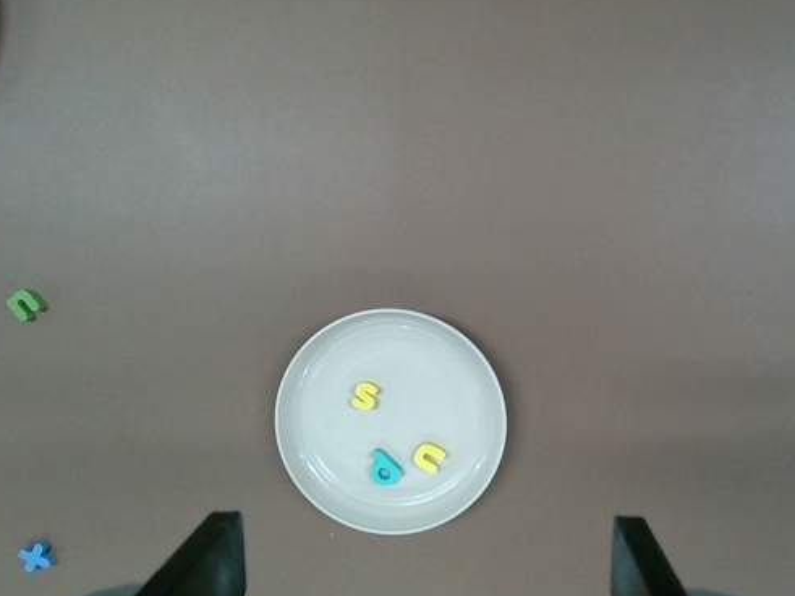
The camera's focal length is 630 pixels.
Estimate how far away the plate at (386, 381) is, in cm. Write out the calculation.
Physical size: about 19.7 cm
Opposite edges: (276, 421), (505, 421)
Apparent size = 505 - 276 = 229 px
Depth = focal length * physical size / apparent size = 630 * 19.7 / 229 = 54.2 cm
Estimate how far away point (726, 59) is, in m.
0.51
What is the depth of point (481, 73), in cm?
52.0
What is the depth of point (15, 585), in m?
0.59
